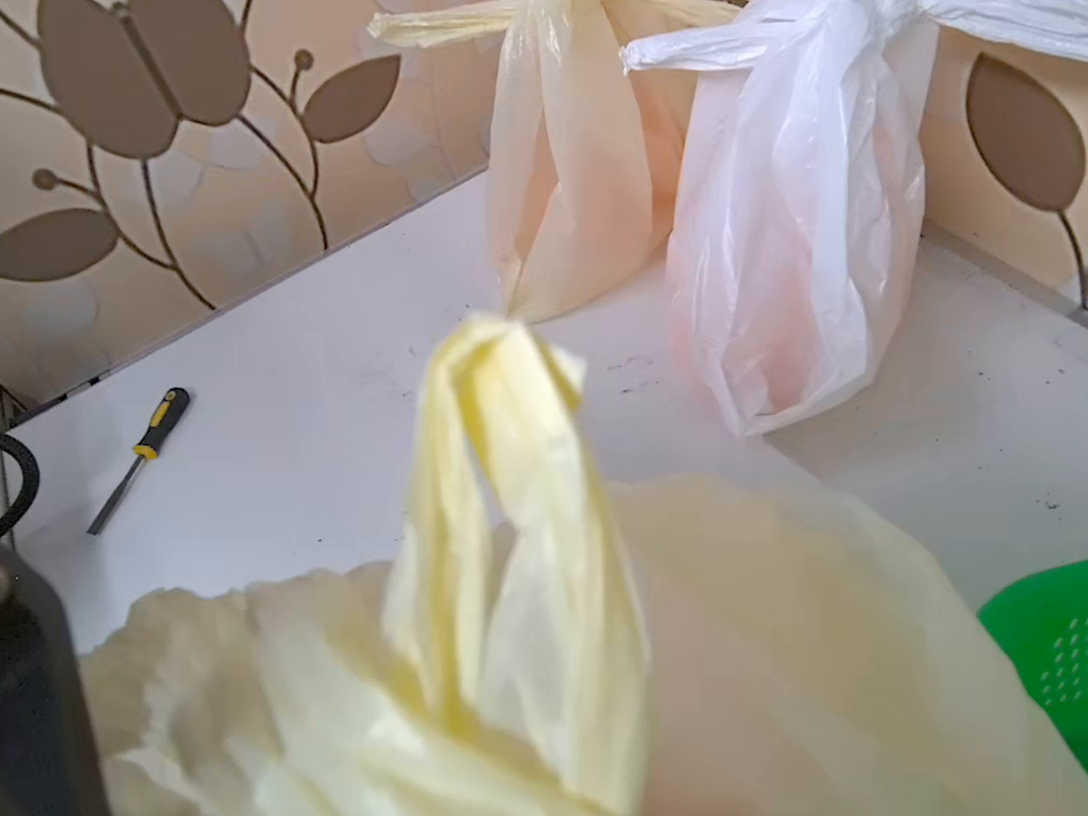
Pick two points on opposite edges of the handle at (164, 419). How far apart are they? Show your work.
Physical span: about 6.0 cm
Edges: (143, 456), (183, 389)
Span in the image = sqrt((183 - 143)^2 + (456 - 389)^2) = 78 px
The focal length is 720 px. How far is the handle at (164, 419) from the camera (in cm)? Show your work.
Distance = focal length * physical span / span in the image = 720 * 6.0 / 78 = 55.4 cm
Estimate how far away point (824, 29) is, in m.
0.39
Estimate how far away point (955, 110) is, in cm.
54.2
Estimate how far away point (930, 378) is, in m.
0.49
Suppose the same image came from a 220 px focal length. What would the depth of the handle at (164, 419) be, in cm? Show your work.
Distance = focal length * physical span / span in the image = 220 * 6.0 / 78 = 16.9 cm
